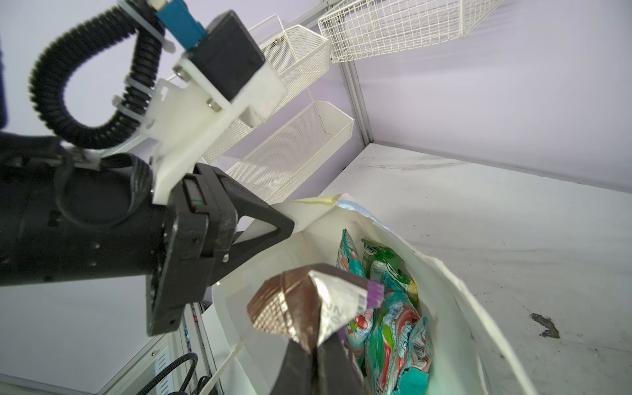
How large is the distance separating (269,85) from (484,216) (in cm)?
49.9

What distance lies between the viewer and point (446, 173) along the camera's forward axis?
551 mm

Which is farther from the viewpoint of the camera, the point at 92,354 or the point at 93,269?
the point at 92,354

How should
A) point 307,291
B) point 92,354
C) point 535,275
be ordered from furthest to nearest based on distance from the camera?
1. point 92,354
2. point 535,275
3. point 307,291

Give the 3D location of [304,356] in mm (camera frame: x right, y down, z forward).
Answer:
(-2, 47, 66)

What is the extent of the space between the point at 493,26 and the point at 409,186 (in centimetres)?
32.7

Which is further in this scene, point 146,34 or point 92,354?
point 92,354

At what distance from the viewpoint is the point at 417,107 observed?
0.600 metres

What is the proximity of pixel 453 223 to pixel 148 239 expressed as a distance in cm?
51.2

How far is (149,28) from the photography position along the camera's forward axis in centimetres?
9.4

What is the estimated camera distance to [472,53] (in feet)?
1.427

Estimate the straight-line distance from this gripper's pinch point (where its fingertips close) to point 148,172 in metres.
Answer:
0.105

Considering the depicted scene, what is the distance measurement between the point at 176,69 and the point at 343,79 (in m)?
0.673

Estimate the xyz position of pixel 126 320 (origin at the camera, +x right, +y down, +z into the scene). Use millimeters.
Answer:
(-443, 290, 528)

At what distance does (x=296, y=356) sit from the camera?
0.067 metres

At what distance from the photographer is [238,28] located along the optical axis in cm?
10.2

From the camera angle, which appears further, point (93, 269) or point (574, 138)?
point (574, 138)

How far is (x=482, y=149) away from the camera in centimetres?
53.6

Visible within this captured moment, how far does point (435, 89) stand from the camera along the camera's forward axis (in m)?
0.534

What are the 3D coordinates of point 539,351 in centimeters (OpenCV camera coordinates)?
(30.0, 19.9, 29.2)

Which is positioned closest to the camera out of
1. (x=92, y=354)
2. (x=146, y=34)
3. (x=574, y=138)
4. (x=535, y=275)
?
(x=146, y=34)

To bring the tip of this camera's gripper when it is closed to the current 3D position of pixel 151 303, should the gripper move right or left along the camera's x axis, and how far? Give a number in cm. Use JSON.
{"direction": "left", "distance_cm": 8.0}

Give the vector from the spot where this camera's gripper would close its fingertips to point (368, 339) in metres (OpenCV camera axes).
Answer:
(0.067, 0.112, 0.165)

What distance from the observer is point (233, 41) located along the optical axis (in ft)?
0.336

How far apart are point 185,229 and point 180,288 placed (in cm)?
3.2

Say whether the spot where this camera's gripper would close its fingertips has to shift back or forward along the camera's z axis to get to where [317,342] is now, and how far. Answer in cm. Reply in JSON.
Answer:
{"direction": "back", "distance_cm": 2.4}
